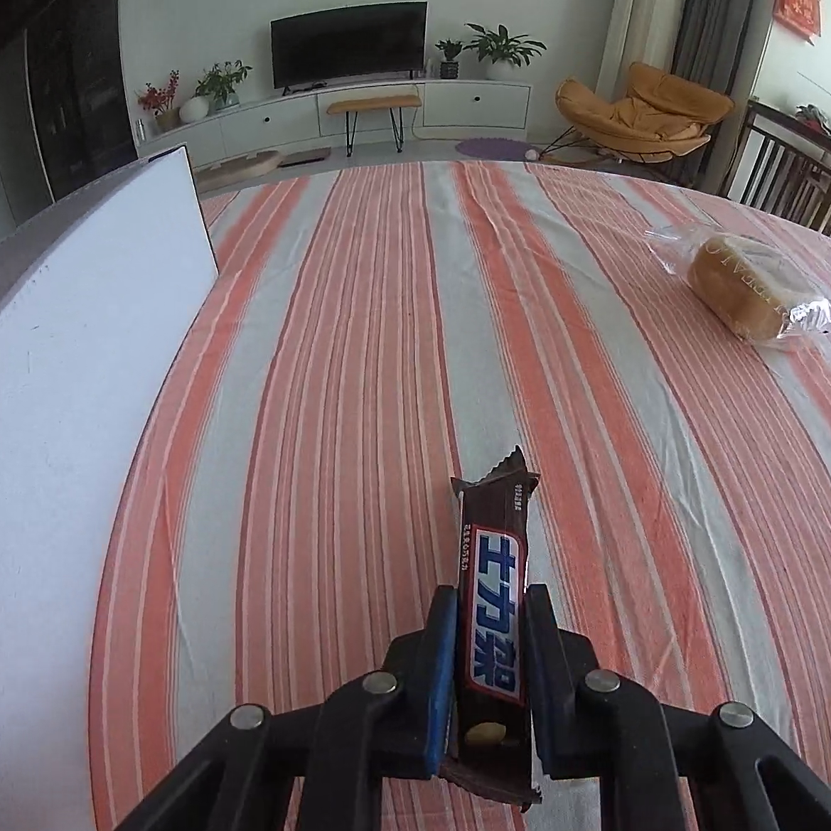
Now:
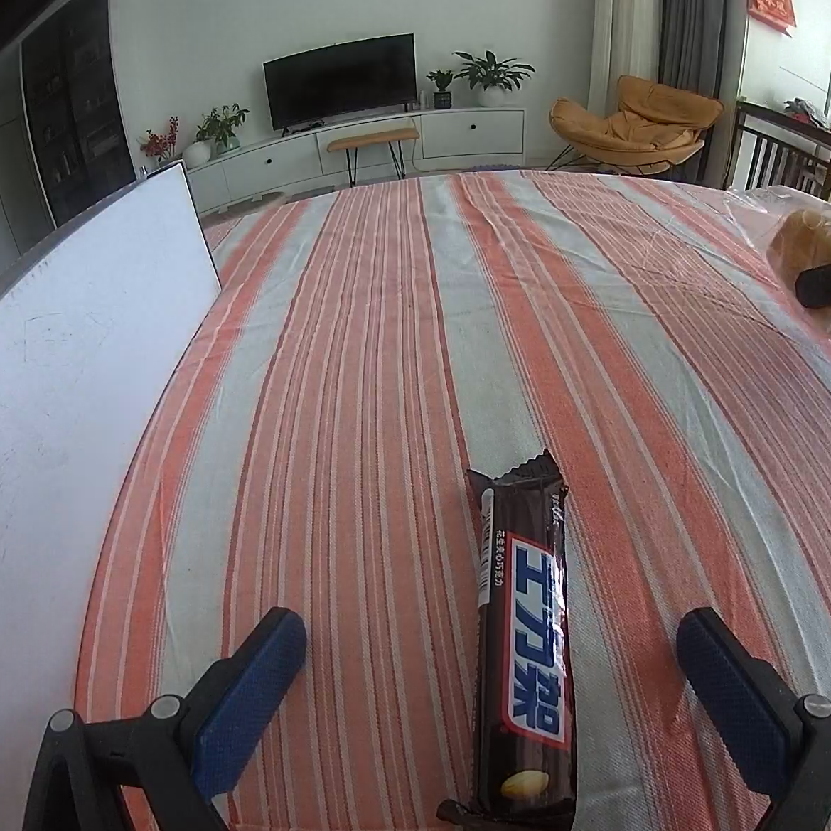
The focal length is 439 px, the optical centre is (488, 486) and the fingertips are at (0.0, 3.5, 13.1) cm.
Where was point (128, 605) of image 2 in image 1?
[139, 613]
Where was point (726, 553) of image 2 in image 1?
[688, 587]
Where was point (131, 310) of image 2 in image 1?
[133, 306]
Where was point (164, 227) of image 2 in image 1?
[163, 216]
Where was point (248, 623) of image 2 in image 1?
[260, 633]
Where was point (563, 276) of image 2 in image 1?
[561, 292]
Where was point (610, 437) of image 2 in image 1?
[594, 468]
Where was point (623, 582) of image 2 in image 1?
[594, 608]
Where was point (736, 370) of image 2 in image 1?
[719, 405]
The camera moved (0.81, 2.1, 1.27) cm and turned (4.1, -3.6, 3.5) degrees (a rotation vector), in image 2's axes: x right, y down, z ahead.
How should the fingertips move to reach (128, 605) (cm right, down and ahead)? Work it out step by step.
Same point in image 1: (139, 613)
Lens distortion: too large to triangulate
Depth by eye ~ 11.2 cm
Right of the camera ~ -12.8 cm
Down from the camera ~ 4.2 cm
From the fingertips = (right, down, depth) - fingertips = (-12.8, 4.2, 11.2) - (0.0, 3.5, 13.1) = (-12.8, 0.7, -1.9) cm
Between the fingers? no
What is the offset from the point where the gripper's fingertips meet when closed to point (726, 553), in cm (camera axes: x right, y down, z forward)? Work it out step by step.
Same point in image 1: (688, 587)
Lens distortion: noticeable, but triangulation still works here
Without the rotation = (688, 587) rotated by (-4.1, 3.6, -3.5) degrees = (734, 611)
Disparity in y = 611 - 553 = 58 px
Pixels from centre = 611 - 486 = 125 px
Depth = (focal length * move down - pixels from centre * move ahead) / disparity = (439 * 2.1 - 125 * 1.27) / 58 = (921.9 - 158.75) / 58 = 763.15 / 58 = 13.2 cm
Right of the camera ~ 8.1 cm
Down from the camera ~ 2.3 cm
From the fingertips = (right, down, depth) - fingertips = (8.1, 2.3, 13.2) - (0.0, 3.5, 13.1) = (8.1, -1.2, 0.1) cm
Between the fingers? no
